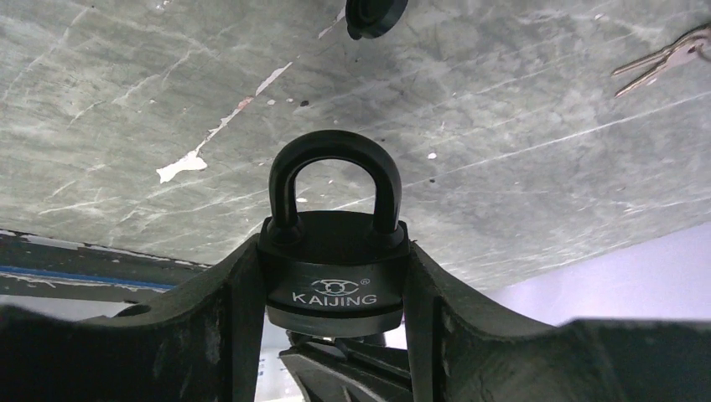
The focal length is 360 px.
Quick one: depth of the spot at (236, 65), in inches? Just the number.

6.0

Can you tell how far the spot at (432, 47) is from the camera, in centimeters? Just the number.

16.1

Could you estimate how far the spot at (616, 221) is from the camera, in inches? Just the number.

16.8

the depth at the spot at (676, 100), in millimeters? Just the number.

227

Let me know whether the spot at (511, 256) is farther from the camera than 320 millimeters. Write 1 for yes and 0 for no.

1

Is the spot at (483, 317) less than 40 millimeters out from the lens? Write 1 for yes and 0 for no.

0

